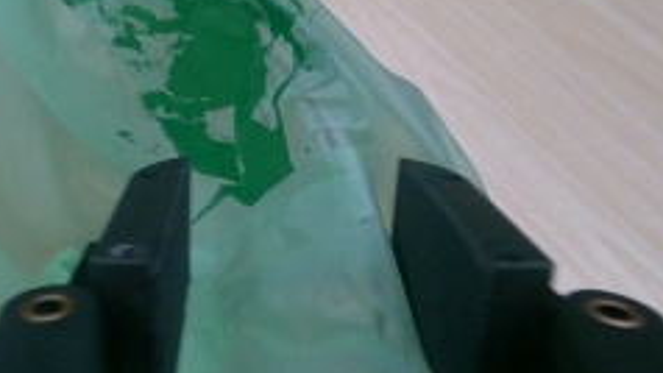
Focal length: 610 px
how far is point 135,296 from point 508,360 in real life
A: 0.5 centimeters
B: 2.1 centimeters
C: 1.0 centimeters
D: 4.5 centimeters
D

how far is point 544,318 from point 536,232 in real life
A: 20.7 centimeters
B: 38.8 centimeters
A

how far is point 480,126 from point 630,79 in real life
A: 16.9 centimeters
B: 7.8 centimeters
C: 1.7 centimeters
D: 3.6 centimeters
B

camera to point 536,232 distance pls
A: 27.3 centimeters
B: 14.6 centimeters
A

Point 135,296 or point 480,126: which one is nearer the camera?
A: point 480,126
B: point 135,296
B

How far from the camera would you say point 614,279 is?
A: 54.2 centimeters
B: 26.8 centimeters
B

